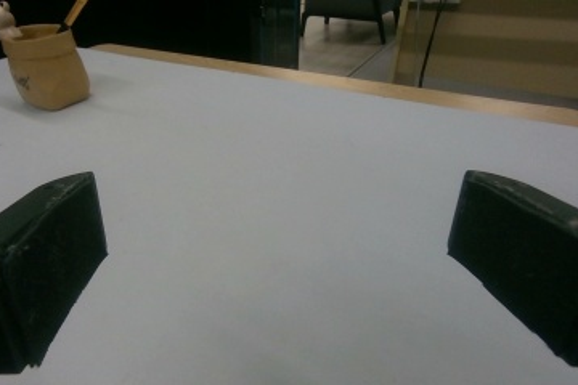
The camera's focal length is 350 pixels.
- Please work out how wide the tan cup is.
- ~75mm
